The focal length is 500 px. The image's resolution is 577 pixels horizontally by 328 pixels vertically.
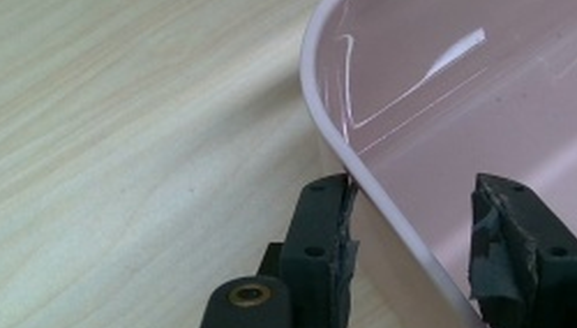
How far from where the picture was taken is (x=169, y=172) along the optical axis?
0.752 feet

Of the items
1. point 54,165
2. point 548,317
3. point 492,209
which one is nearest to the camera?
point 548,317

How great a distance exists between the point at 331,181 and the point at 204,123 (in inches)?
5.37

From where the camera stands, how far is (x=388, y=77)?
0.191 meters

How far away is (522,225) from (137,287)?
174mm

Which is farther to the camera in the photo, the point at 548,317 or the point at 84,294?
the point at 84,294

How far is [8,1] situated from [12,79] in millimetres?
41

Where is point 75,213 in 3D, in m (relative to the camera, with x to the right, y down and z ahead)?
(-0.089, 0.022, 0.228)

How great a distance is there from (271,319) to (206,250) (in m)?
0.155

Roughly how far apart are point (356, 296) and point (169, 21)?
155 mm

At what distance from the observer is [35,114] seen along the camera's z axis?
0.798 feet

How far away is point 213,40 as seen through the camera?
247mm

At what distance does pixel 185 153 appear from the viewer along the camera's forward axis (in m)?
0.231

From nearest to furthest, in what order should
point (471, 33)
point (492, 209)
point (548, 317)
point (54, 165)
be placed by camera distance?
point (548, 317), point (492, 209), point (471, 33), point (54, 165)

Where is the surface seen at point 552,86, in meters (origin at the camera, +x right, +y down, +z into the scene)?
(0.125, -0.037, 0.223)

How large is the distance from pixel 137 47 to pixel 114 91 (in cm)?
2.4

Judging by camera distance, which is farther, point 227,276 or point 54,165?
point 54,165

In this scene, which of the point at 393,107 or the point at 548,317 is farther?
the point at 393,107

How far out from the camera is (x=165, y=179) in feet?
0.750

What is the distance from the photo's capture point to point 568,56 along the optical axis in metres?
0.227

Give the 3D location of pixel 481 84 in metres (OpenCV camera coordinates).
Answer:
(0.090, -0.037, 0.225)

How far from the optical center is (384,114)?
8.36 inches

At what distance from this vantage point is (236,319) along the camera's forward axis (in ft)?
0.219
